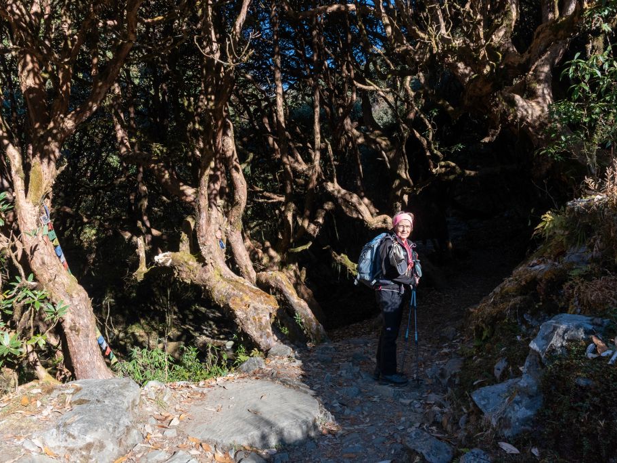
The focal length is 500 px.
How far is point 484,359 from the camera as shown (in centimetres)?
511

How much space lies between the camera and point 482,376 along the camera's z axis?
15.7 ft

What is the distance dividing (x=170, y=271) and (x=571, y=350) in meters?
6.13

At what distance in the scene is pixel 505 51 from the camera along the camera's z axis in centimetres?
751

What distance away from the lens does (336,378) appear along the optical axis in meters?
5.94

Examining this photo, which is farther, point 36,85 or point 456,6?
point 456,6

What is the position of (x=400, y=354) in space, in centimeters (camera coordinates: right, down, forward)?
(125, 167, 672)

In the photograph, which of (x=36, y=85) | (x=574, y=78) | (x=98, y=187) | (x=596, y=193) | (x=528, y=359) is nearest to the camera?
(x=528, y=359)

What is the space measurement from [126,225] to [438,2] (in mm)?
7547

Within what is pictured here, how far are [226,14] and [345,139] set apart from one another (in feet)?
11.0

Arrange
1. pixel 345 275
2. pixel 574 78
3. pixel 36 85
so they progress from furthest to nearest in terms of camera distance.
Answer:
1. pixel 345 275
2. pixel 574 78
3. pixel 36 85

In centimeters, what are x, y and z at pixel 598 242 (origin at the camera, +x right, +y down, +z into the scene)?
(287, 11, 489)

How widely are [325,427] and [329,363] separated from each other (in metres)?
1.91

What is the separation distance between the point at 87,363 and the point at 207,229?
2.64 metres

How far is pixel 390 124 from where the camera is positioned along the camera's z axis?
12.3m

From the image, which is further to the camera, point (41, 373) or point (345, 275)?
point (345, 275)

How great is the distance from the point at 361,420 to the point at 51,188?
15.8 feet

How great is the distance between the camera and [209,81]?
313 inches

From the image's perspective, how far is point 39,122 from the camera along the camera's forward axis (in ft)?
21.1

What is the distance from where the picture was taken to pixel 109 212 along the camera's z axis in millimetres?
11012

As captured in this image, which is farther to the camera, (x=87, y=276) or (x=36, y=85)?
(x=87, y=276)

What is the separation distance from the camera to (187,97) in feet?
32.8

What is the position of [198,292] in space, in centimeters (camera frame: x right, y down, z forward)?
(-221, 122, 998)
